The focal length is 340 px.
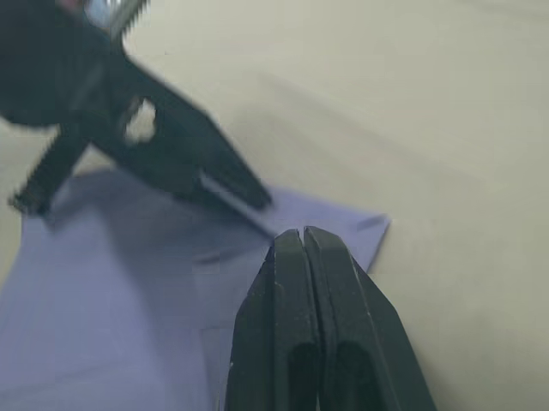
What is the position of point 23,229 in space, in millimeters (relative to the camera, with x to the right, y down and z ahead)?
(-116, 12, 152)

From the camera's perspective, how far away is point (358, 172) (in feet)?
0.46

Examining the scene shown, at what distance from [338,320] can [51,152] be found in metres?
0.13

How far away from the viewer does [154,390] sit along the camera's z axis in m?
0.10

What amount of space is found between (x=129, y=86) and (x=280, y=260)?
0.262 feet

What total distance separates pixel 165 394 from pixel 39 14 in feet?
0.36

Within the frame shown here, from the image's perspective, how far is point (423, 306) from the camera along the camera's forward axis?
0.10 meters

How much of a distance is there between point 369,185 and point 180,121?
0.250 ft

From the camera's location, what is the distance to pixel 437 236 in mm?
115

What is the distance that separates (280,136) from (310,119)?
0.02 m

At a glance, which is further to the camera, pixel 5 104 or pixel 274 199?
pixel 274 199

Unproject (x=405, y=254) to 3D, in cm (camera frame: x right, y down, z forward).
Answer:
(4.3, 1.7, 11.1)

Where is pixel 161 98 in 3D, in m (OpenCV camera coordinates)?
(-0.039, -0.037, 0.116)

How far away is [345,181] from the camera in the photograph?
139 millimetres

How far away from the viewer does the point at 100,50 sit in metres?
0.10

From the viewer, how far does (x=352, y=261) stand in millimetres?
73

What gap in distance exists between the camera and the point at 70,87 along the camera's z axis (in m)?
0.10

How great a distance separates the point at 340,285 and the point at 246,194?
0.07 m

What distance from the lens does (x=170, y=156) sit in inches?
4.73

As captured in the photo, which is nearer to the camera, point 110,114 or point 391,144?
point 110,114

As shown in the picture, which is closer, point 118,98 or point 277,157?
point 118,98
